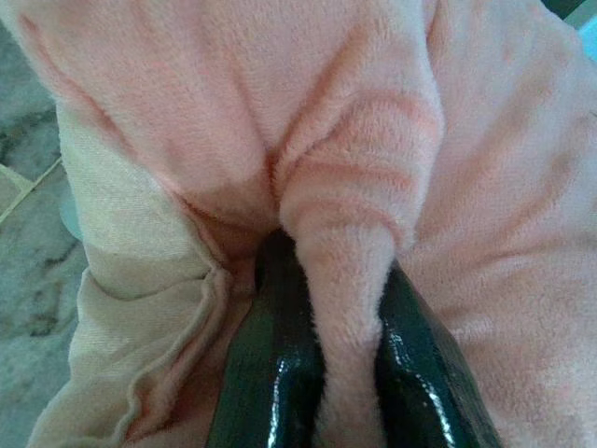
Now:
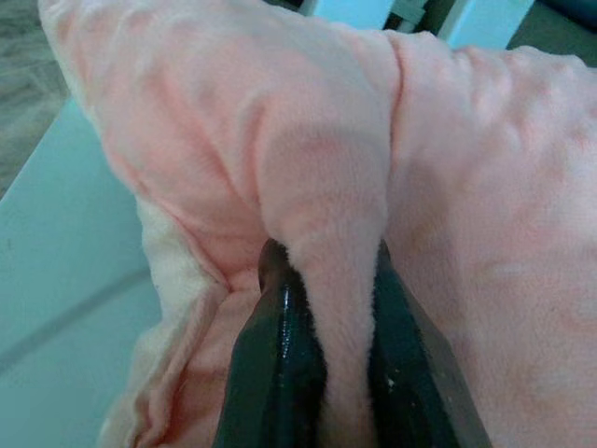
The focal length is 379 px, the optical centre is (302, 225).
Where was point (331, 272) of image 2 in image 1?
moved
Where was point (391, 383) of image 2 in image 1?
on the gripper
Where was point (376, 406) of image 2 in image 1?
on the gripper
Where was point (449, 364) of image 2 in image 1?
on the gripper
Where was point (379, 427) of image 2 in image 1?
on the gripper
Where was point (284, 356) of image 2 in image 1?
on the gripper
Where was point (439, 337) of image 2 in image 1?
on the gripper
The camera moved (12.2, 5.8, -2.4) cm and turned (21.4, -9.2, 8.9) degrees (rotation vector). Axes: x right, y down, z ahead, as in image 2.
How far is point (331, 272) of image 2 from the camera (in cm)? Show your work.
In image 1: it moved, so can't triangulate
Depth by eye ≈ 6.1 cm
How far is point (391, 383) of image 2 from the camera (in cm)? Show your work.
In image 1: it moves with the camera, so can't triangulate
Depth by eye ≈ 5.5 cm
